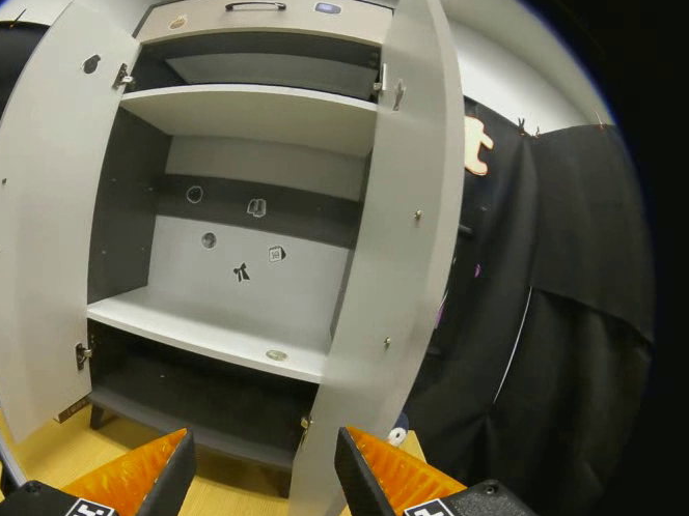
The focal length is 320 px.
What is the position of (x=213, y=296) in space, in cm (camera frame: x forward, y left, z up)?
(71.5, 31.8, -10.2)

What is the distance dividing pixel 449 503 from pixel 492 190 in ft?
3.76

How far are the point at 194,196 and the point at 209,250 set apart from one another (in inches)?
6.40

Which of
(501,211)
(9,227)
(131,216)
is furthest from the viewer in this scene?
(501,211)

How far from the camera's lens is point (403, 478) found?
87 mm

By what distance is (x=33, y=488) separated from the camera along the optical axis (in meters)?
0.03

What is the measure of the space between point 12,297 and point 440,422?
53.31 inches

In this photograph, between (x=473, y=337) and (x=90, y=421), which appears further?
(x=473, y=337)

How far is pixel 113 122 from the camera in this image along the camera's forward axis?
1.452 ft

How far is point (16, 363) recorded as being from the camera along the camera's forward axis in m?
0.26

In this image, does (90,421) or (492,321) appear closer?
(90,421)

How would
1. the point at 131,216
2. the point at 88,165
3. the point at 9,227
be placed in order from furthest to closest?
the point at 131,216
the point at 88,165
the point at 9,227

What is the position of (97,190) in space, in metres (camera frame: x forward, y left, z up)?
(0.455, 0.451, 0.188)

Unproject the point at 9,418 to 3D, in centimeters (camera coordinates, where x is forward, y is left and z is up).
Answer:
(20.3, 53.0, -26.1)

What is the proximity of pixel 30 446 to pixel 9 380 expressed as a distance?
0.26m

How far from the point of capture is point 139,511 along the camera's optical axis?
1.81 inches

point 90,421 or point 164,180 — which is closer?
point 90,421

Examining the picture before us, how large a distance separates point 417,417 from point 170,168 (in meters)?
1.23

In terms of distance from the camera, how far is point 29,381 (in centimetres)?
27.9

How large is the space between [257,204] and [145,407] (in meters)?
0.56

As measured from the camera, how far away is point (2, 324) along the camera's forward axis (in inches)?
9.34

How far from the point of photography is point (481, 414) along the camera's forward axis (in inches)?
40.40

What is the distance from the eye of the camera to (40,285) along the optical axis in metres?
0.33
